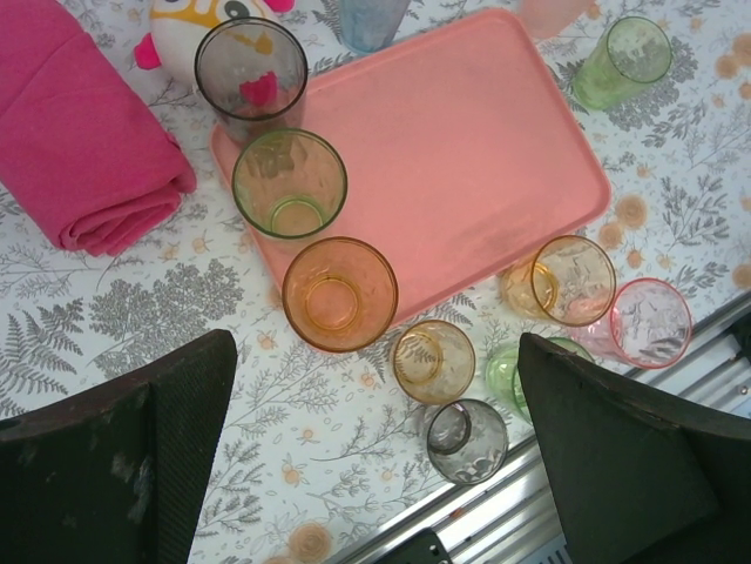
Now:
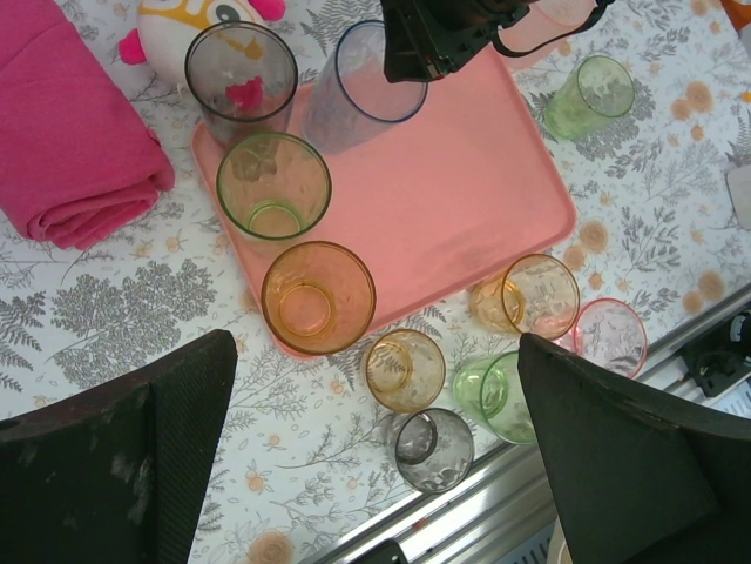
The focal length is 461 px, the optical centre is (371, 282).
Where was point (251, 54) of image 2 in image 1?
[262, 49]
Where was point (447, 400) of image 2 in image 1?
[480, 388]
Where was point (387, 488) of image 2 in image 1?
[422, 478]
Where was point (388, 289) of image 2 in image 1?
[415, 278]
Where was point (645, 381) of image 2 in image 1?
[693, 361]
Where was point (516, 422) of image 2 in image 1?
hidden
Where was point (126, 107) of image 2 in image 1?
[144, 113]
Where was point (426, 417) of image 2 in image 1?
[459, 407]
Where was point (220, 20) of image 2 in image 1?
[229, 17]
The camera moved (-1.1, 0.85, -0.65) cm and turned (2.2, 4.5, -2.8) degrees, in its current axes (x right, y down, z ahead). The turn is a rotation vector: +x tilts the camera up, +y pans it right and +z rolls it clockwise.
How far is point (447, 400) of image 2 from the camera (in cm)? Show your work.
In image 1: (480, 388)
Lens distortion: small
Corrected for the turn = (480, 388) rotated by (-2.2, -4.5, 2.8) degrees = (438, 409)
Disparity in x = 438 - 447 = -9 px, too small to triangulate
Depth by eye ≈ 49.0 cm
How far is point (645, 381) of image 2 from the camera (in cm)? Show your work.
In image 1: (693, 361)
Lens distortion: small
Corrected for the turn = (693, 361) rotated by (-2.2, -4.5, 2.8) degrees = (640, 389)
Disparity in y = 389 - 381 = 8 px, too small to triangulate
Depth by eye ≈ 54.9 cm
